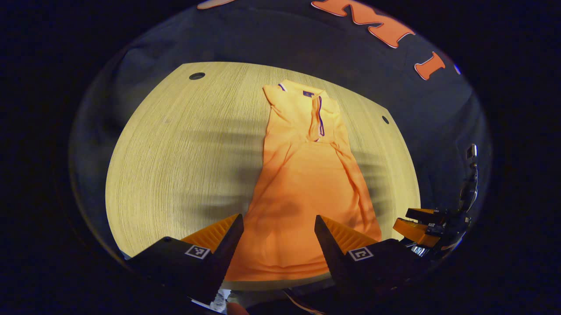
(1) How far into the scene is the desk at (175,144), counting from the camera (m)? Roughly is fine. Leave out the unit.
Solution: 0.24
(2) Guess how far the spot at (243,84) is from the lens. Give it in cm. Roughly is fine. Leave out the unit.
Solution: 37
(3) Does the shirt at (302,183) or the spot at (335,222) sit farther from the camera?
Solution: shirt at (302,183)
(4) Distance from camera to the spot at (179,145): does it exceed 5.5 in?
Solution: Yes
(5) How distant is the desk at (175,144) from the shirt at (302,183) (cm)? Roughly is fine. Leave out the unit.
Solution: 29
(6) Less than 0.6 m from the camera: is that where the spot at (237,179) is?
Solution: Yes
